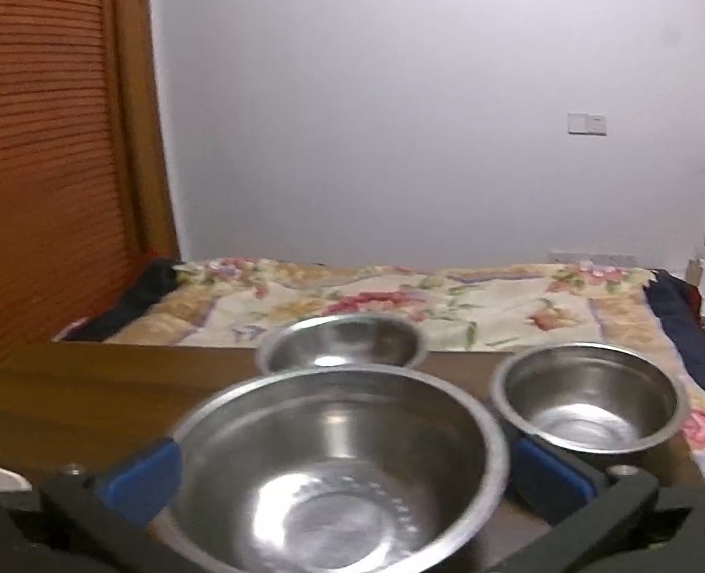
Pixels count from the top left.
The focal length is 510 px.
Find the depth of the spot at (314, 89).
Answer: 204 cm
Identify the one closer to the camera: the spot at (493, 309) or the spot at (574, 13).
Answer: the spot at (493, 309)
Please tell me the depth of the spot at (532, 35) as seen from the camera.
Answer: 175 cm
